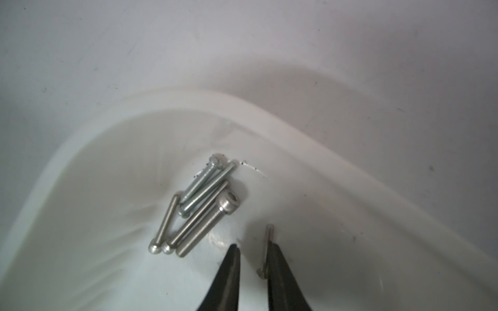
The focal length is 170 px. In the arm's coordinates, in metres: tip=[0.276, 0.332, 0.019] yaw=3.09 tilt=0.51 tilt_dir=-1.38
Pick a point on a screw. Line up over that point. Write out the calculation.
Screw: at (227, 200)
Going straight down, the gripper lands at: (252, 245)
Error right in the picture ~ -0.014 m
Error up in the picture ~ 0.026 m
Picture right, in the arm's axes = (cos(yaw), sin(yaw)) = (cos(3.09), sin(3.09)) = (-0.999, 0.052)
Picture up, in the arm's axes = (-sin(yaw), cos(yaw)) = (-0.052, -0.999)
Move = error right * picture right + error up * picture up = -0.014 * (-0.999, 0.052) + 0.026 * (-0.052, -0.999) = (0.013, -0.027) m
Goal = tip + move = (0.276, 0.332) + (0.013, -0.027) = (0.289, 0.305) m
Distance to move = sqrt(0.013**2 + (-0.027)**2) = 0.030 m
Lined up to begin with (within 0.02 m)? 0.030 >= 0.02, so no
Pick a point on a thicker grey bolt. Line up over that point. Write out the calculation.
Thicker grey bolt: at (187, 206)
Going straight down, the gripper lands at: (252, 245)
Error right in the picture ~ -0.040 m
Error up in the picture ~ 0.021 m
Picture right, in the arm's axes = (cos(yaw), sin(yaw)) = (cos(3.09), sin(3.09)) = (-0.999, 0.052)
Picture up, in the arm's axes = (-sin(yaw), cos(yaw)) = (-0.052, -0.999)
Move = error right * picture right + error up * picture up = -0.040 * (-0.999, 0.052) + 0.021 * (-0.052, -0.999) = (0.039, -0.023) m
Goal = tip + move = (0.276, 0.332) + (0.039, -0.023) = (0.315, 0.309) m
Distance to move = sqrt(0.039**2 + (-0.023)**2) = 0.045 m
Lined up to begin with (within 0.02 m)? 0.045 >= 0.02, so no
